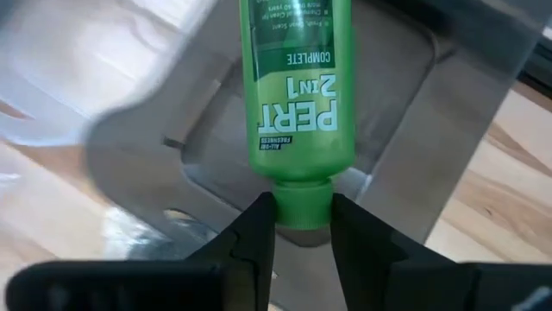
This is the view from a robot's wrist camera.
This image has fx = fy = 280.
Question: Next: pixel 106,50 or the green bottle at 294,86, which is closer to the camera?
Answer: green bottle at 294,86

Question: Which would the camera see as farther away: pixel 93,271 or pixel 185,251?
Answer: pixel 185,251

Question: I'd like to know the distance between the green bottle at 294,86 and pixel 176,253. (in m)
Answer: 0.152

Question: Pixel 106,50 from pixel 185,251, distance? (in m)
Answer: 0.151

Question: From this vantage point, how far off is pixel 176,253? (in m)
Answer: 0.184

Question: I'd like the distance from the camera to pixel 536,102. (in m)
Answer: 0.195

